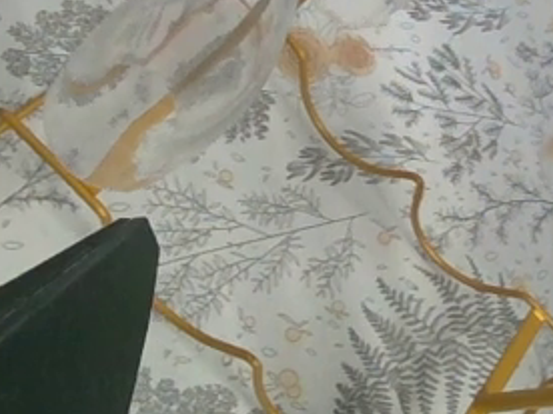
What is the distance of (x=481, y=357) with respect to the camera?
1.771ft

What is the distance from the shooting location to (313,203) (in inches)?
20.42

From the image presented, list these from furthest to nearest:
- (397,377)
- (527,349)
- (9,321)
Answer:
(527,349), (397,377), (9,321)

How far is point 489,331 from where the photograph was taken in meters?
0.55

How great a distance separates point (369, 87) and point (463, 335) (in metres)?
0.17

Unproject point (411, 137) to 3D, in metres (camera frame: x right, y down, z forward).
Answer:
(0.091, -0.047, 0.565)

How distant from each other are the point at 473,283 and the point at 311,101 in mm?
156

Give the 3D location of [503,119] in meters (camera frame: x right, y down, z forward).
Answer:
(0.165, -0.063, 0.605)

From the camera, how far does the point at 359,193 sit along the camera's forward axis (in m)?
0.53

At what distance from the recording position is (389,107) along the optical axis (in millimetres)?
563

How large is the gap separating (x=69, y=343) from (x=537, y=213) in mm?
521

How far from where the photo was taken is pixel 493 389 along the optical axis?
0.52 m

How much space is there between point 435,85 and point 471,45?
0.05 meters

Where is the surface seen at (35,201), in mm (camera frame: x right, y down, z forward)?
(-117, -4, 452)

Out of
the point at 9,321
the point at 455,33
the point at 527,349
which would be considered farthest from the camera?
the point at 455,33

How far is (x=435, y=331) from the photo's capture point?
53.1 cm

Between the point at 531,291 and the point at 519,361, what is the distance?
60 mm

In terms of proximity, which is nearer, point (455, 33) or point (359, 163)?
point (359, 163)

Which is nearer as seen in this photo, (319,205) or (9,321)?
(9,321)

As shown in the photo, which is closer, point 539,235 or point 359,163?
point 359,163

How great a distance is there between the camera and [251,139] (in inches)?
20.20

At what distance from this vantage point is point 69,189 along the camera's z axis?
46.0 centimetres

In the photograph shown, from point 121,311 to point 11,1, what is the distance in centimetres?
37.8
